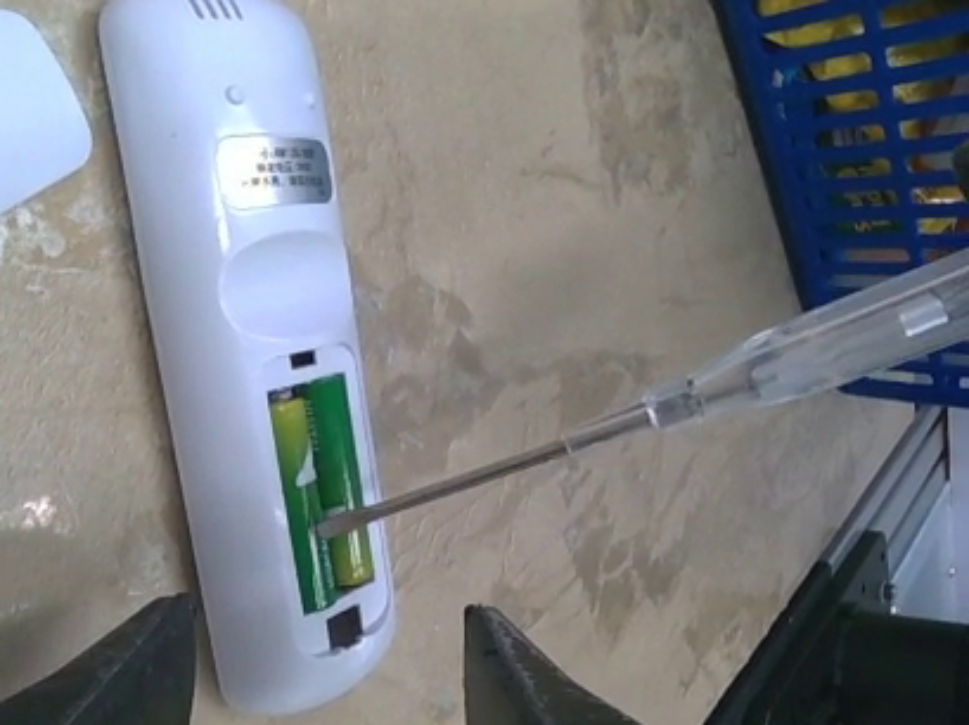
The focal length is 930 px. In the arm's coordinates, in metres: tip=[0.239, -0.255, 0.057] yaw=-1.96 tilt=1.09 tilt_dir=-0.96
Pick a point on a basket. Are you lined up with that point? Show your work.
Basket: pixel (887, 29)
Spot straight below the gripper: (158, 601)
Error right in the picture ≈ 0.259 m
Error up in the picture ≈ 0.184 m
Picture right, in the arm's axes = (cos(yaw), sin(yaw)) = (cos(-1.96), sin(-1.96)) = (-0.379, -0.925)
Picture up, in the arm's axes = (-sin(yaw), cos(yaw)) = (0.925, -0.379)
Move = error right × picture right + error up × picture up = 0.259 × (-0.379, -0.925) + 0.184 × (0.925, -0.379) = (0.072, -0.309) m
Goal = tip + move = (0.239, -0.255) + (0.072, -0.309) = (0.311, -0.564) m
Length of the move = √(0.072² + (-0.309)²) = 0.317 m
Lined up (within 0.02 m)? 0.317 ≥ 0.02, so no
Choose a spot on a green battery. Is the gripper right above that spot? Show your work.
Green battery: pixel (292, 420)
Spot straight below the gripper: (158, 601)
Error right in the picture ≈ 0.016 m
Error up in the picture ≈ 0.035 m
Picture right, in the arm's axes = (cos(yaw), sin(yaw)) = (cos(-1.96), sin(-1.96)) = (-0.379, -0.925)
Picture up, in the arm's axes = (-sin(yaw), cos(yaw)) = (0.925, -0.379)
Move = error right × picture right + error up × picture up = 0.016 × (-0.379, -0.925) + 0.035 × (0.925, -0.379) = (0.026, -0.028) m
Goal = tip + move = (0.239, -0.255) + (0.026, -0.028) = (0.265, -0.283) m
Length of the move = √(0.026² + (-0.028)²) = 0.038 m
Lined up (within 0.02 m)? 0.038 ≥ 0.02, so no
